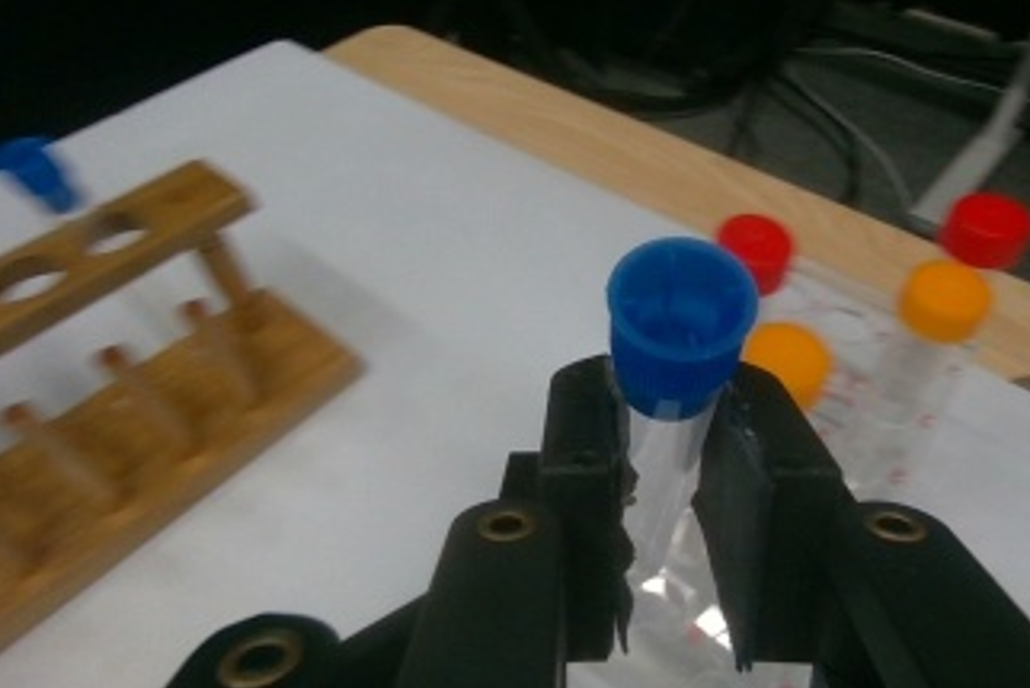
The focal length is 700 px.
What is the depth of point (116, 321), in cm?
33.1
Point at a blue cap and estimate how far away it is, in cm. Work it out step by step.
Location: (679, 289)
Edge pixels: (612, 328), (750, 328)
Span in pixels = 750 − 612 = 138 px
Real span ≈ 1.3 cm
Depth = focal length × real span / span in pixels = 700 × 1.3 / 138 = 6.6 cm
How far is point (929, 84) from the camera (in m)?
1.68
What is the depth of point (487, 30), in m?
1.45
